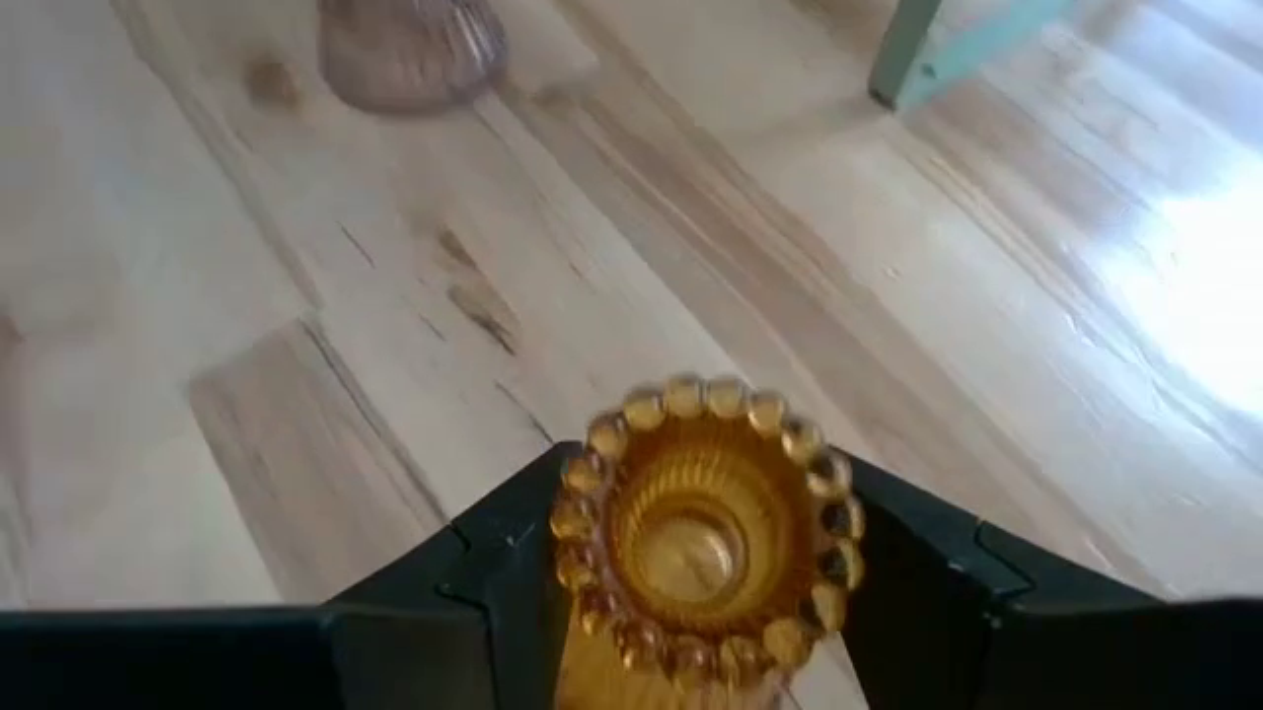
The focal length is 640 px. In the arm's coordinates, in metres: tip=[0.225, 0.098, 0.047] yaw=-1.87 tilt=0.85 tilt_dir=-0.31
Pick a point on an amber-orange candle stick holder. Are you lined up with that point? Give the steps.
Amber-orange candle stick holder: at (695, 537)
Where the gripper would land if it went straight down: (704, 469)
Gap right in the picture: about -0.004 m
Gap up in the picture: about -0.015 m
Picture right, in the arm's axes = (cos(yaw), sin(yaw)) = (cos(-1.87), sin(-1.87)) = (-0.295, -0.956)
Picture up, in the arm's axes = (-sin(yaw), cos(yaw)) = (0.956, -0.295)
Move = gap right * picture right + gap up * picture up = -0.004 * (-0.295, -0.956) + (-0.015) * (0.956, -0.295) = (-0.013, 0.008) m
Target = tip + move = (0.225, 0.098) + (-0.013, 0.008) = (0.212, 0.106) m
Length of the move = sqrt((-0.013)^2 + 0.008^2) = 0.015 m
Lined up (within 0.02 m)? 0.015 < 0.02, so yes
